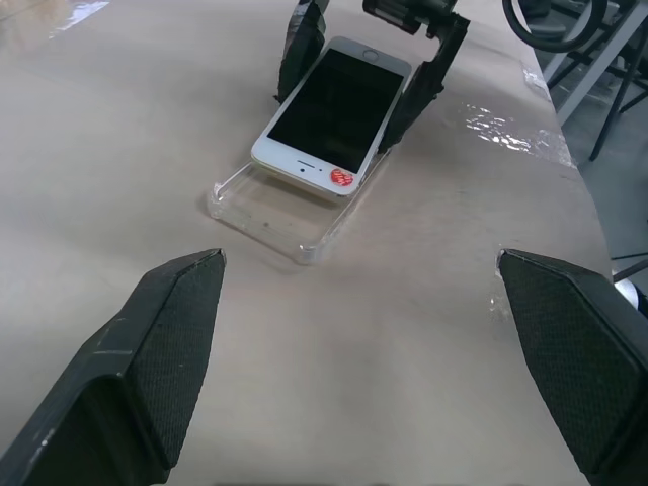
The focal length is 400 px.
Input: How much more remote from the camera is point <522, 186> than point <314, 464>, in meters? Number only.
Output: 0.119
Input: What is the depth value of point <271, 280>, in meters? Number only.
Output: 0.157
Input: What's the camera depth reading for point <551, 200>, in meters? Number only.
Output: 0.230
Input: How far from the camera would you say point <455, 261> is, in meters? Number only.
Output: 0.184
